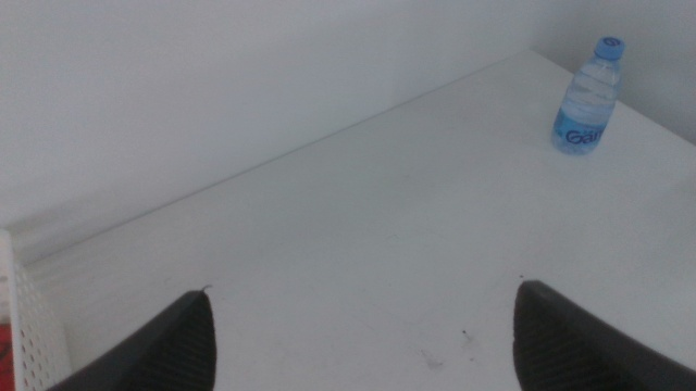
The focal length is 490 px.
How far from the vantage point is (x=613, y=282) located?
557 millimetres

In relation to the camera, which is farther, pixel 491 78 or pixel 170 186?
pixel 491 78

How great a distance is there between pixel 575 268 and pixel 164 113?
51.1cm

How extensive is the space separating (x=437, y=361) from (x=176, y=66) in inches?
16.68

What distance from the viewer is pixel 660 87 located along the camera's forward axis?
86.4cm

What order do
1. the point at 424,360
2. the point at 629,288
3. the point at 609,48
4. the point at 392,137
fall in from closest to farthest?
the point at 424,360 → the point at 629,288 → the point at 609,48 → the point at 392,137

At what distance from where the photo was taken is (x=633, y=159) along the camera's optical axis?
0.687 meters

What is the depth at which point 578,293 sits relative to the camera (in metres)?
0.551

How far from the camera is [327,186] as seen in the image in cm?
67.6

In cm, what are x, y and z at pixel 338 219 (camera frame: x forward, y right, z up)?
(63.5, -1.9, -2.8)

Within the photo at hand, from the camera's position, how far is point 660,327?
1.706 ft

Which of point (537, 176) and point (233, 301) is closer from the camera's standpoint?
point (233, 301)

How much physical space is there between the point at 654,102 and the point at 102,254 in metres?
0.925

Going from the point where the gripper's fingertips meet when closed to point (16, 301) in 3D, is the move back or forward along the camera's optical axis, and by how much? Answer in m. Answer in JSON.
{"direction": "forward", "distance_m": 0.285}

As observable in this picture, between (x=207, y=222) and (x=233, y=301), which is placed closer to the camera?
(x=233, y=301)

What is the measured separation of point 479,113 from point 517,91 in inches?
3.44

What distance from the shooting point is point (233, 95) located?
611 millimetres

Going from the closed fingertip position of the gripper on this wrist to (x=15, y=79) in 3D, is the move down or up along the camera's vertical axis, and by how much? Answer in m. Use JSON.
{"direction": "up", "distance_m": 0.142}

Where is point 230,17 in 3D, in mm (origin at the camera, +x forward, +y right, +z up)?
(545, -136, 199)

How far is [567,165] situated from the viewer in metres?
0.684

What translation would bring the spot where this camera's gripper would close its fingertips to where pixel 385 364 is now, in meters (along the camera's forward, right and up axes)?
(0.385, 0.029, -0.142)

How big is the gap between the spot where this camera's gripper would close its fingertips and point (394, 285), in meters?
0.455

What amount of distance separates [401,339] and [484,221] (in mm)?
195

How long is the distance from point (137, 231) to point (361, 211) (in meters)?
0.290

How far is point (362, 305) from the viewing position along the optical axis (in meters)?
0.550

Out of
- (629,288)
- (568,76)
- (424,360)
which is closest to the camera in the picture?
(424,360)

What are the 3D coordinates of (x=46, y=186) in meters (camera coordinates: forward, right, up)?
(0.557, -0.346, 0.013)
